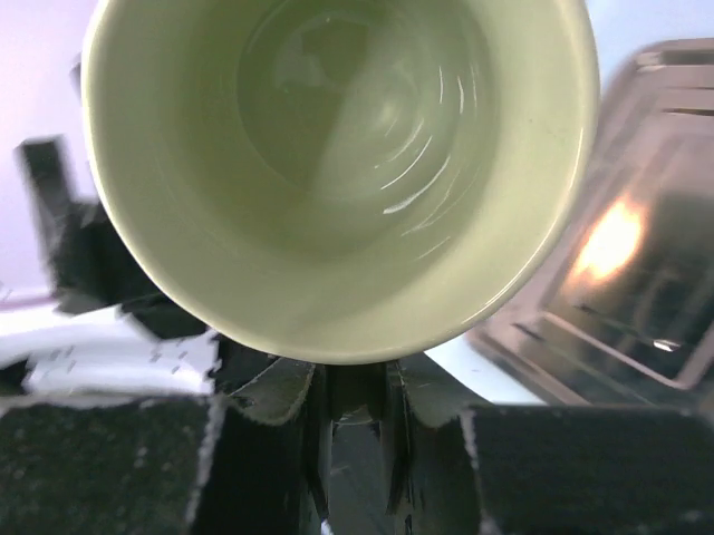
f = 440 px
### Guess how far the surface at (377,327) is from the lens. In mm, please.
96 mm

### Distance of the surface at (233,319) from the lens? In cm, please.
8.9 cm

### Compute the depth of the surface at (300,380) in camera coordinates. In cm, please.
9.8 cm

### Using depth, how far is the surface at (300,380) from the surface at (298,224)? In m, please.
0.051 m

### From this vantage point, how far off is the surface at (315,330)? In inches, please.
3.7 in

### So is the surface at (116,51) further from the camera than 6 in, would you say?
no

